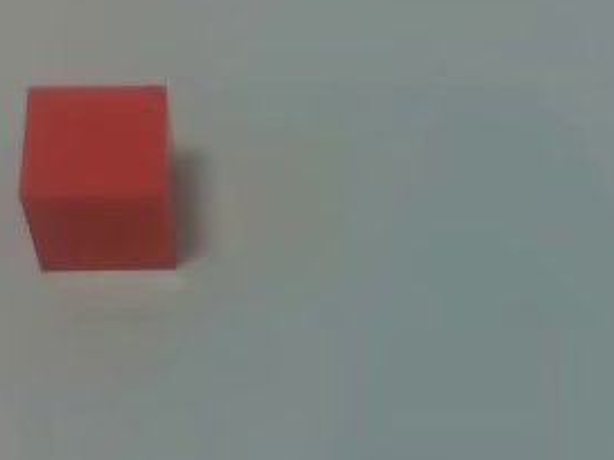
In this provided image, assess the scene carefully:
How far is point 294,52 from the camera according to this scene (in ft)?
1.56

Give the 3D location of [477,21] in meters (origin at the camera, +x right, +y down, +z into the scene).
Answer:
(0.061, -0.074, 0.489)

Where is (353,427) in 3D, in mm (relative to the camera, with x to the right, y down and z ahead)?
(13, 56, 390)

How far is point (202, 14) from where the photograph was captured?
1.593 ft

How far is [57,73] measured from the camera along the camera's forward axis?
46.6cm

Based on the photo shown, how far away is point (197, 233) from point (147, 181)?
4.1 cm

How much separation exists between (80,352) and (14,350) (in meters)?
0.02

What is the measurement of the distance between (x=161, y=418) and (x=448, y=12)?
0.19 metres

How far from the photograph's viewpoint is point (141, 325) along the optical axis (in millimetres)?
408

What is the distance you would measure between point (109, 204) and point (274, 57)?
0.350 feet

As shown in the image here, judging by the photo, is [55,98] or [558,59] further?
[558,59]

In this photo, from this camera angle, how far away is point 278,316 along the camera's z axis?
41.2cm

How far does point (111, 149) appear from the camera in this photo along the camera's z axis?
39.8cm

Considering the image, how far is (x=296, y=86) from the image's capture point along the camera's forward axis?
1.534ft

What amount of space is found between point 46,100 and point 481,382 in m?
0.15

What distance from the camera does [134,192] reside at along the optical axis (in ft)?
1.28

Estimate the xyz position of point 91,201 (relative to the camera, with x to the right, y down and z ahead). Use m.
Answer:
(-0.060, -0.008, 0.391)

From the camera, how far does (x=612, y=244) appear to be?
0.43 m

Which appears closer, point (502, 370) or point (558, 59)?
point (502, 370)

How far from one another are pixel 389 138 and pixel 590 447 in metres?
0.13
